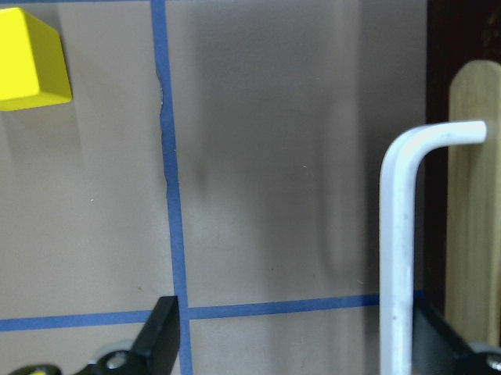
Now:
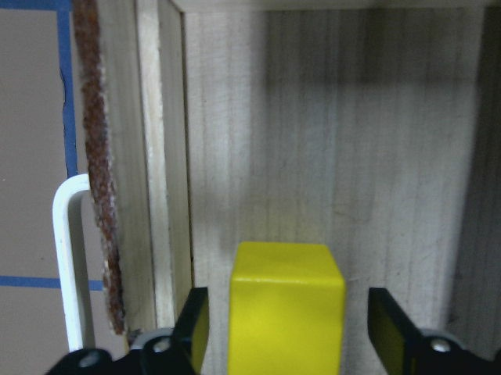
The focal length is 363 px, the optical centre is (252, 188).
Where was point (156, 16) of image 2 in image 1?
out of view
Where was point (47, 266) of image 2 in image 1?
[144, 296]
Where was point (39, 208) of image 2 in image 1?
[134, 229]
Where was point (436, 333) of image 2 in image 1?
on the gripper
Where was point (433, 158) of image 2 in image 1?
out of view
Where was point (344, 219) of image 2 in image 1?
out of view
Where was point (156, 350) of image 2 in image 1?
on the gripper
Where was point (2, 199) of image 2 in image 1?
[90, 223]
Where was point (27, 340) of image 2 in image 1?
out of view
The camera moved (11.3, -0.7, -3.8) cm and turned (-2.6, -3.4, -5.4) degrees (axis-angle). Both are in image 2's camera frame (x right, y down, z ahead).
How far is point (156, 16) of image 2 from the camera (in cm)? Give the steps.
In image 1: out of view, so can't triangulate
Depth: about 14.0 cm
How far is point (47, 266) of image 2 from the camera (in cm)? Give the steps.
In image 1: (144, 296)
Lens distortion: small
With the camera's turn undone = (144, 296) rotated by (2.6, 3.4, 5.4) degrees = (160, 267)
Parallax in x = 160 - 47 = 113 px
Pixels from centre = 160 - 252 = -92 px
Depth = (focal length * move right - pixels from centre * move ahead) / parallax = (363 * 11.3 - (-92) * (-3.8)) / 113 = (4101.9 - 349.6) / 113 = 3752.3 / 113 = 33.2 cm
